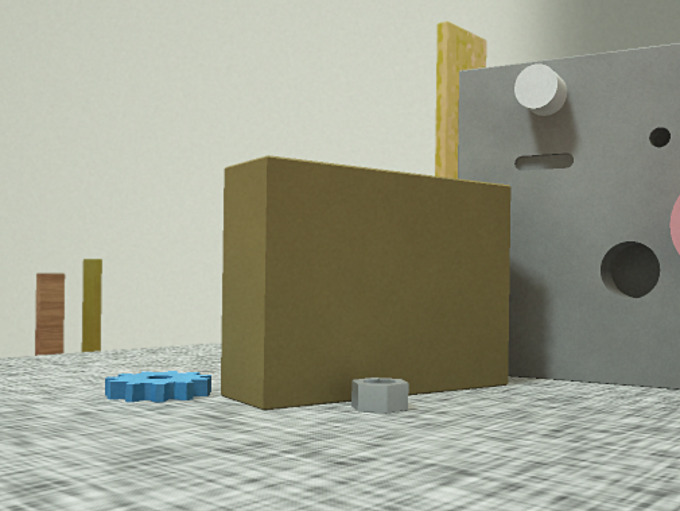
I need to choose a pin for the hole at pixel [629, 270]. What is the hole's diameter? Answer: Approx. 1.1 inches
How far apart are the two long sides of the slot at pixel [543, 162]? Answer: Approx. 0.3 inches
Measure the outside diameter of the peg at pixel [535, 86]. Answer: Approx. 0.8 inches
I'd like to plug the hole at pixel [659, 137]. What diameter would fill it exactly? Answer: Approx. 0.4 inches
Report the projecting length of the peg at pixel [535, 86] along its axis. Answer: Approx. 0.7 inches
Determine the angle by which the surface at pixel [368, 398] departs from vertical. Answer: Approx. 0 degrees
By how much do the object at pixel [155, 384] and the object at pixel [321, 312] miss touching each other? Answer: Approx. 0.2 inches
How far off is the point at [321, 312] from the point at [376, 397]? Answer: Approx. 1.6 inches
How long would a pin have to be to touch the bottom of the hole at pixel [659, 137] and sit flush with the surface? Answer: Approx. 0.5 inches
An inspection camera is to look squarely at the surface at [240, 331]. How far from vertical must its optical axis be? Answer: Approx. 90 degrees
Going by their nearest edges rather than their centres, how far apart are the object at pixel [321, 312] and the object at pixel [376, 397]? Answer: Approx. 0.3 inches
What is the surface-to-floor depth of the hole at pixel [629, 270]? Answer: Approx. 1.0 inches
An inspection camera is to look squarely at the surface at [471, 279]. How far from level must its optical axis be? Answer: Approx. 0 degrees
